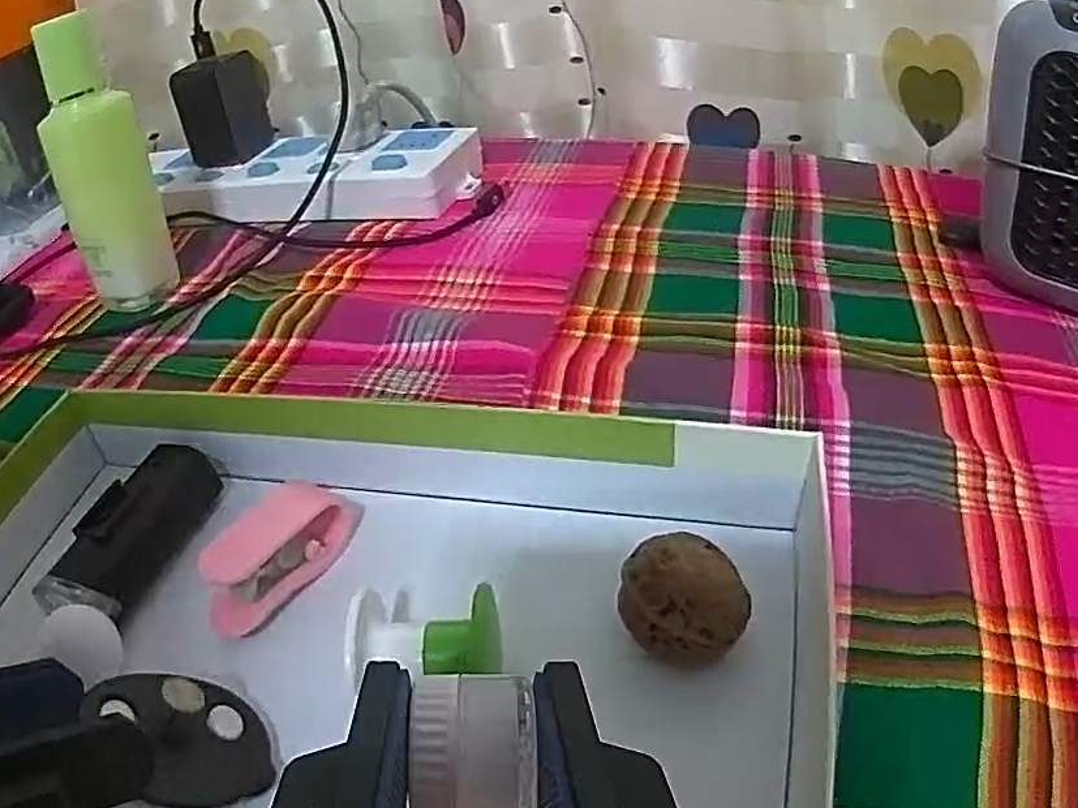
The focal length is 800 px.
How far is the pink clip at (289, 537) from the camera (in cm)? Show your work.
Real size ≈ 4.8 cm
Opposite edges: (209, 607), (338, 496)
Size in pixels = sqrt((338 - 209)^2 + (607 - 496)^2) = 170 px
Distance from the camera = focal length * real size / size in pixels = 800 * 4.8 / 170 = 22.6 cm
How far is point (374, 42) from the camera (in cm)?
51.2
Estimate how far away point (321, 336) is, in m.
0.32
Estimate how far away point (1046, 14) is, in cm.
20.7
